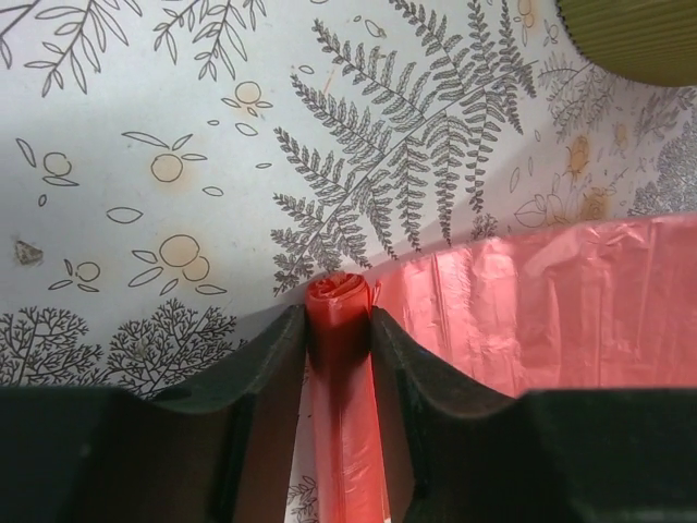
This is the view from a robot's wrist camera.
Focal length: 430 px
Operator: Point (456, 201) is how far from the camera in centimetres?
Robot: 18.6 centimetres
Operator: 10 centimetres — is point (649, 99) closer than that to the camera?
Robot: no
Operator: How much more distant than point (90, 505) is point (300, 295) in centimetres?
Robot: 12.2 centimetres
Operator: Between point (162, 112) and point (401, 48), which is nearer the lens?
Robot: point (162, 112)
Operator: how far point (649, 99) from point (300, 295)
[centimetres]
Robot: 26.0 centimetres
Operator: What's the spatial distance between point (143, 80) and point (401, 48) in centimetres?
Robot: 9.2 centimetres
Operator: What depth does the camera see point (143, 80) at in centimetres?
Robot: 11.4 centimetres
